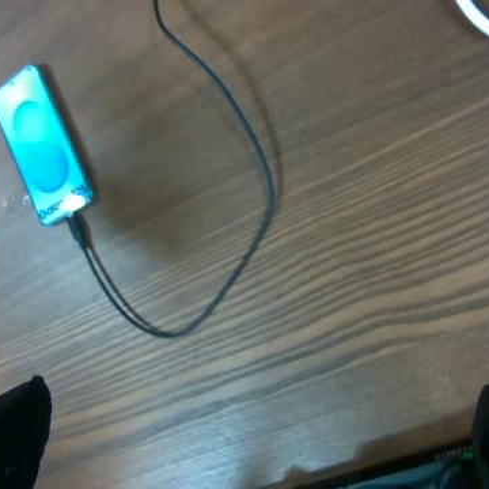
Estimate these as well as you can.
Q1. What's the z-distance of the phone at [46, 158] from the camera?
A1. 422 millimetres

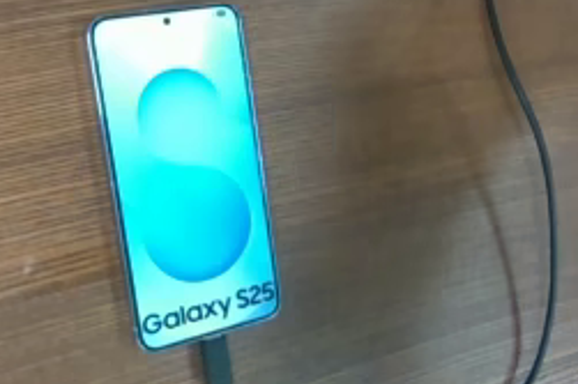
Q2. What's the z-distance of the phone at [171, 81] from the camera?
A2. 326 millimetres

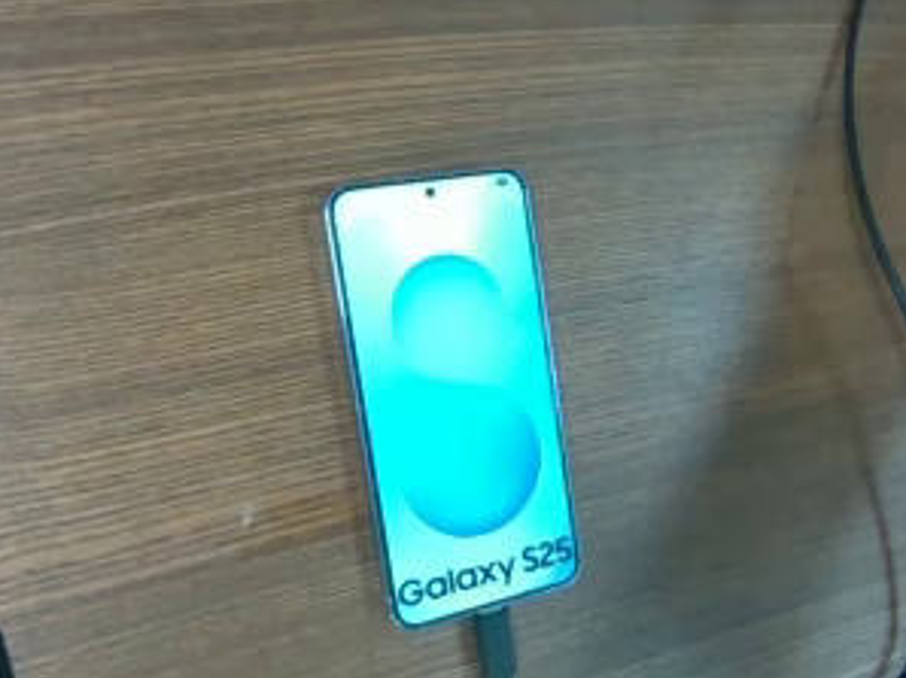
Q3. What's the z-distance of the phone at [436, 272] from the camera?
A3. 326 millimetres

